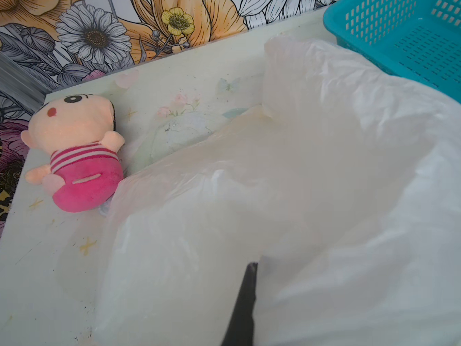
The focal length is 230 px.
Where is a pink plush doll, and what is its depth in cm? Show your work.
Pixel: (72, 125)
Opposite edges: (68, 96), (80, 211)
Apparent size = √((80 - 68)² + (211 - 96)²) = 116 px
Actual size ≈ 16.2 cm
Depth = focal length · actual size / apparent size = 230 · 16.2 / 116 = 32.1 cm
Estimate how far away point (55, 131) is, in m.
0.323
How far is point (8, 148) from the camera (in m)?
0.441
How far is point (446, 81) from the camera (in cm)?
36.2
